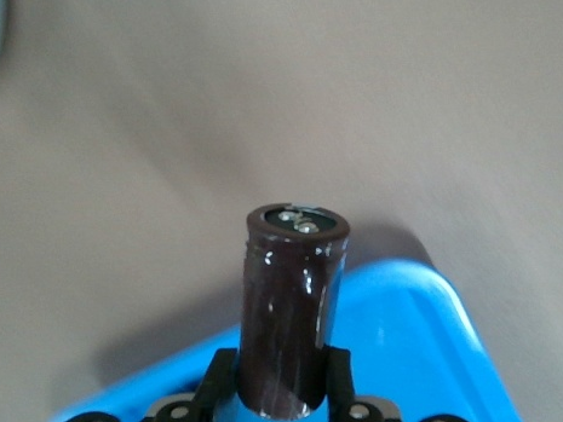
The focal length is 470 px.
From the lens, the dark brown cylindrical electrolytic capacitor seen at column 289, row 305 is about 13.3 cm away.
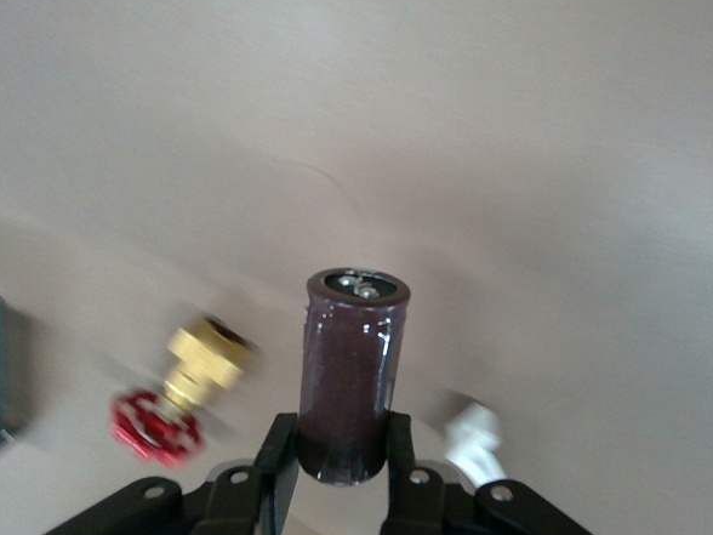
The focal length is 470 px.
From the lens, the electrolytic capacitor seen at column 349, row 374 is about 13.5 cm away.
